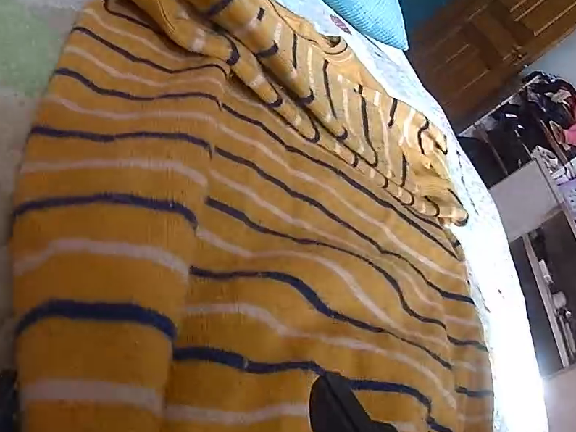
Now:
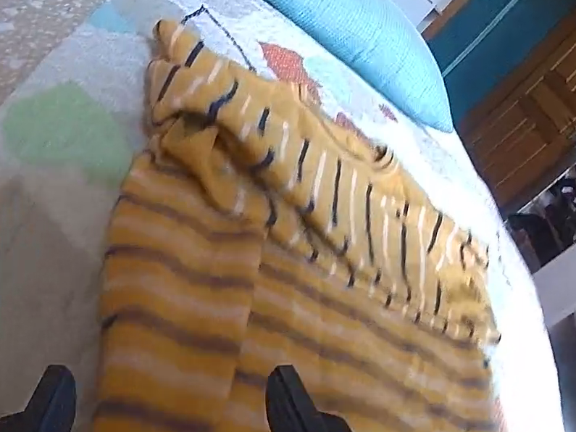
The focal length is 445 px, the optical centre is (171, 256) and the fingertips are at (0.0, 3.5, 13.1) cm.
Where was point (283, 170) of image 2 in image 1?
[244, 11]
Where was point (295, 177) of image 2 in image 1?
[256, 21]
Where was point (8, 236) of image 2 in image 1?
out of view
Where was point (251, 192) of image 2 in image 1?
[210, 34]
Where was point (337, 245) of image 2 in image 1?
[301, 94]
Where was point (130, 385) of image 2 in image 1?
[65, 286]
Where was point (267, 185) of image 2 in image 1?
[226, 30]
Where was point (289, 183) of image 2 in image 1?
[250, 22]
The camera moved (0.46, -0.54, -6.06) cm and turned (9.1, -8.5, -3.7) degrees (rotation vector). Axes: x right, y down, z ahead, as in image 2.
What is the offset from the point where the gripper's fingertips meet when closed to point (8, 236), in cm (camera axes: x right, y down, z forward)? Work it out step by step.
Match in image 1: out of view, so can't triangulate
Depth by eye ≈ 19.5 cm
Right of the camera ≈ -7.5 cm
Down from the camera ≈ -0.9 cm
Offset = (right, down, depth) - fingertips = (-7.5, -0.9, 19.5) - (0.0, 3.5, 13.1) = (-7.5, -4.4, 6.4) cm
Between the fingers? no
